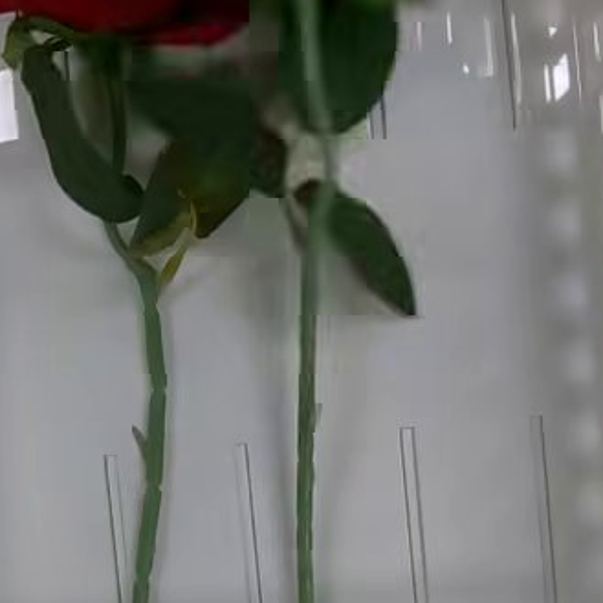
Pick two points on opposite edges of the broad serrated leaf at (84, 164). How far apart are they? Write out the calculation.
Actual size ≈ 5.3 cm
Endpoints: (21, 70), (123, 221)
Size in pixels = √((123 - 21)² + (221 - 70)²) = 182 px
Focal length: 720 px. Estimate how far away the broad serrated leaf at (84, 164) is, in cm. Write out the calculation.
Depth = focal length × actual size / size in pixels = 720 × 5.3 / 182 = 21.0 cm
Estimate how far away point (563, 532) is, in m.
0.258
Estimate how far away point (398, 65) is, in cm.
25.8
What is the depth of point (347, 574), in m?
0.260
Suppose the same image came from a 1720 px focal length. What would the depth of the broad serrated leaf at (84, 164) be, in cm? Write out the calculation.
Depth = focal length × actual size / size in pixels = 1720 × 5.3 / 182 = 50.1 cm
